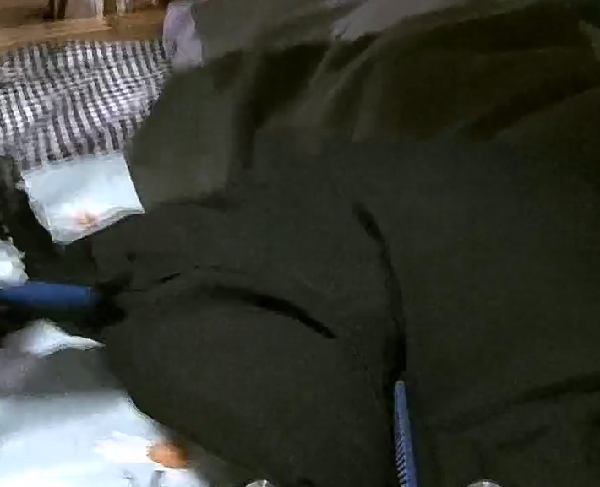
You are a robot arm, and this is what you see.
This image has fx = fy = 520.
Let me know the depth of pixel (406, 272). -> 0.197 metres
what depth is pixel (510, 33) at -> 0.390 metres
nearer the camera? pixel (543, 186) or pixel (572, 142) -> pixel (543, 186)
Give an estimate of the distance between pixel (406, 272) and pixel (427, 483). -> 0.119 metres
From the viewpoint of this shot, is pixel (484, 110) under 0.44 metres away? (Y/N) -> Y
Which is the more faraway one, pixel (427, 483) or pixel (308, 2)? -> pixel (308, 2)
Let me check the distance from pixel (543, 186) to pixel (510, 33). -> 0.225 metres
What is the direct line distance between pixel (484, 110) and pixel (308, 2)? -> 0.351 metres
